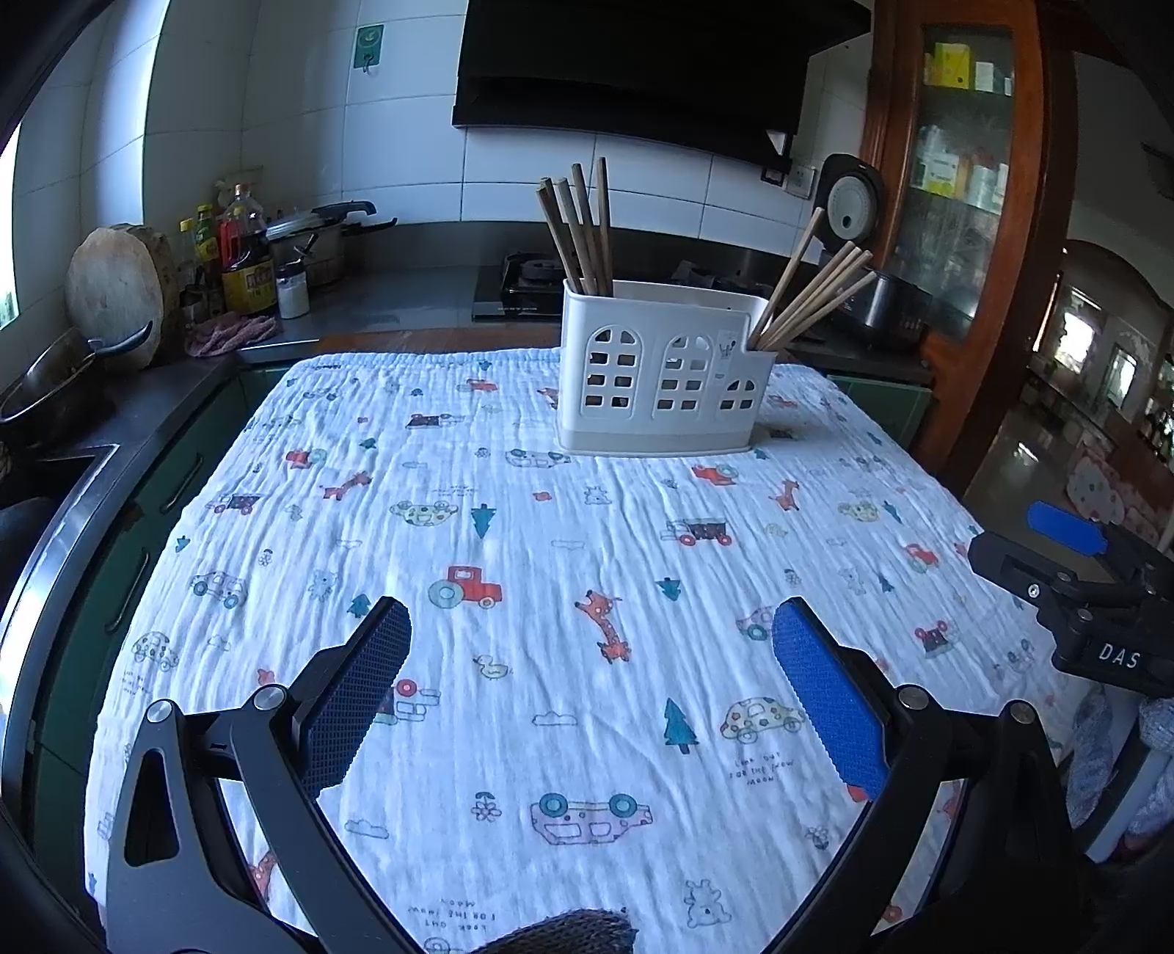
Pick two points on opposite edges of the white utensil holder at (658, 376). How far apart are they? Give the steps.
Actual span ≈ 15.4 cm
Edge pixels: (662, 456), (671, 286)
Apparent span = sqrt((671 - 662)^2 + (456 - 286)^2) = 170 px
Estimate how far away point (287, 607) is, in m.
0.23
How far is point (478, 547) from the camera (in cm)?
29.5
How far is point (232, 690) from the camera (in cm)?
17.3
